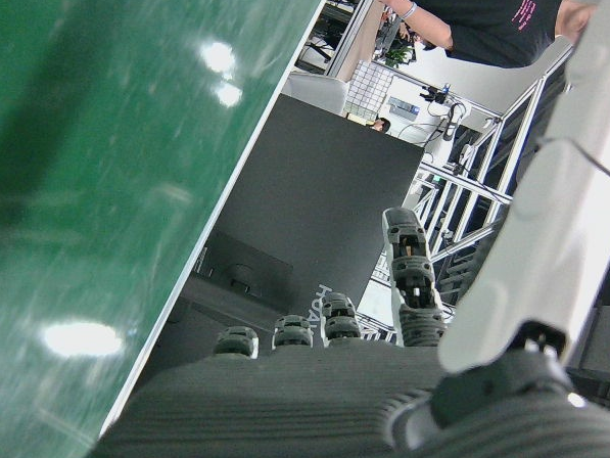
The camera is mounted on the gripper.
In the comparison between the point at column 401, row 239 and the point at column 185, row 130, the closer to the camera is the point at column 185, row 130.
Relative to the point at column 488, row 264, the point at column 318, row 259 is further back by 21.9 in.
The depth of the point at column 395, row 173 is 23.6 in.
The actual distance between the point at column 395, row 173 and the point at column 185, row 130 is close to 18.0 in.
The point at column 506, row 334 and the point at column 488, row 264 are 0.5 in apart.
